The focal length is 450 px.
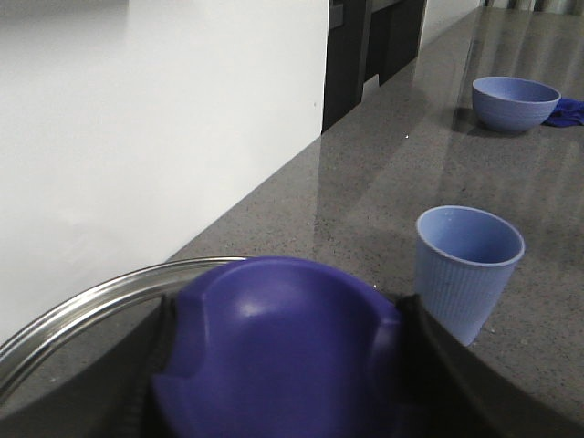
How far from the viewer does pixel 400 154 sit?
0.73 metres

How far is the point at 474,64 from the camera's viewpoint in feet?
4.02

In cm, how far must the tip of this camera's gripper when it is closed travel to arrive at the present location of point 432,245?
26.3

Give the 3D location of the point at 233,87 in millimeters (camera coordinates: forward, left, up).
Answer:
(516, 68, 130)

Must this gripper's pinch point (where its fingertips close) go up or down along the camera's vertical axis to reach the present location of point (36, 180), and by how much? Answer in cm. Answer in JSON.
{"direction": "up", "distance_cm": 4.8}

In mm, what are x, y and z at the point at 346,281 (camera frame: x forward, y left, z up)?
(122, -15, -22)

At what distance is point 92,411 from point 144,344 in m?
0.02

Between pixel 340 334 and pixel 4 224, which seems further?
pixel 4 224

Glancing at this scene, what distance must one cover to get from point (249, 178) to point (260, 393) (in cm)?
51.8

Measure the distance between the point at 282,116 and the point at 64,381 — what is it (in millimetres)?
595

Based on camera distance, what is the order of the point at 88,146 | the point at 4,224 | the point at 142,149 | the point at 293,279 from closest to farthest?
the point at 293,279
the point at 4,224
the point at 88,146
the point at 142,149

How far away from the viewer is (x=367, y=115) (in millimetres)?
877

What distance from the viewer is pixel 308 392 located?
0.334ft

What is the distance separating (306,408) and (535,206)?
1.970 ft

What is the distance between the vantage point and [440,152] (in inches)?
29.17

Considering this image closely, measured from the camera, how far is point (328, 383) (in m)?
0.10

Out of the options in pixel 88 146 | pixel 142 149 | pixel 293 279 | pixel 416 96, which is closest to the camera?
pixel 293 279

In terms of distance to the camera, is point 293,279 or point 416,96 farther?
point 416,96

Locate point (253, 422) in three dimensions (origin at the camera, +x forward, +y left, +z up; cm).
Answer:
(9.5, 0.8, -4.7)

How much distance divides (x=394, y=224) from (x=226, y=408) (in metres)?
0.48

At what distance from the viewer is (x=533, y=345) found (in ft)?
1.33

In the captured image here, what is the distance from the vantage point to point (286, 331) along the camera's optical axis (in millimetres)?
113

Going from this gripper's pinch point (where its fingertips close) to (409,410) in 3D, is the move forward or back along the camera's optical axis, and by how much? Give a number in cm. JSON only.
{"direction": "back", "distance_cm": 1.9}

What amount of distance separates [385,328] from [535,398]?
41mm

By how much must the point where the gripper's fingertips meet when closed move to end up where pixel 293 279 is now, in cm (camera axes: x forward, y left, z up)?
(0.7, -0.1, 1.1)

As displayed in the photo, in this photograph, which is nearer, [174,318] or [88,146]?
[174,318]

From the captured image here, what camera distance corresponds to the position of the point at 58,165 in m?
0.34
